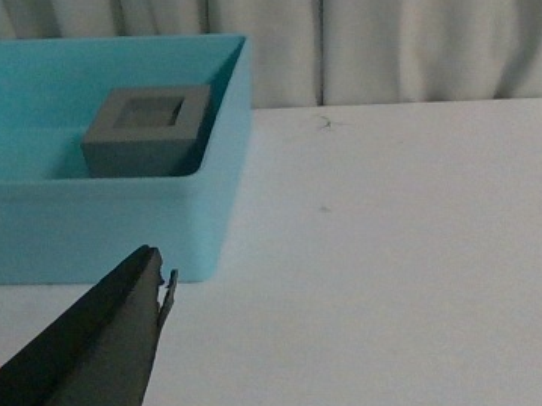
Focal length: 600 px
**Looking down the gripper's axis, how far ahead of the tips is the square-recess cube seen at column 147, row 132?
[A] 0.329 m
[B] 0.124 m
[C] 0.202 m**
[A]

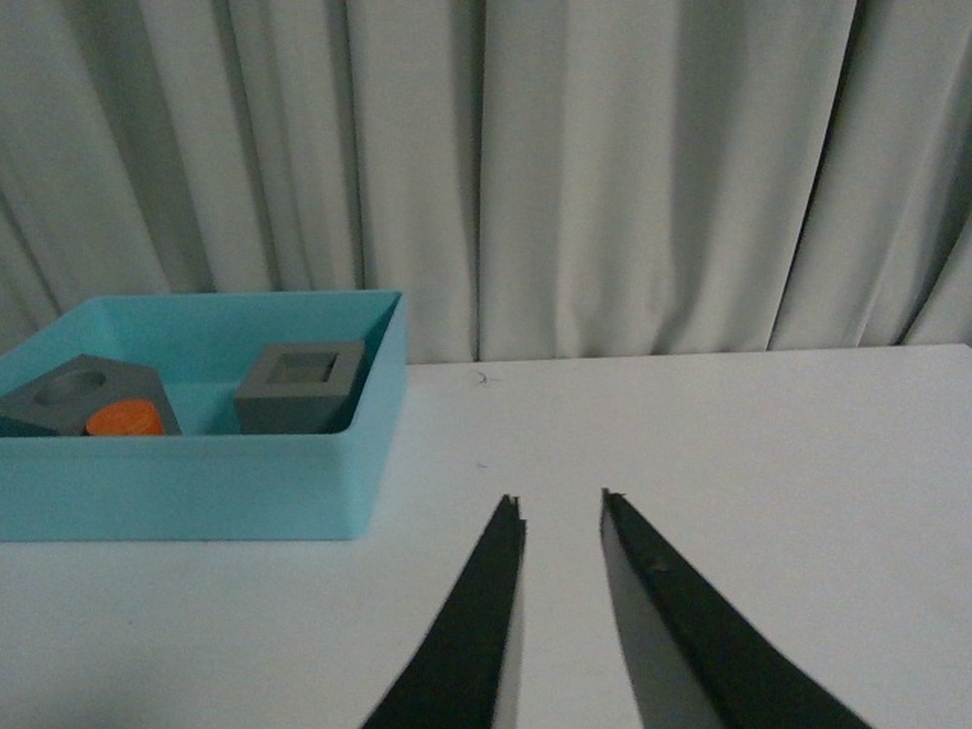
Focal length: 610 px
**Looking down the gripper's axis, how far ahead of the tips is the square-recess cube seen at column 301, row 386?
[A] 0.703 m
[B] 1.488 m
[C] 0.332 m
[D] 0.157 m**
[C]

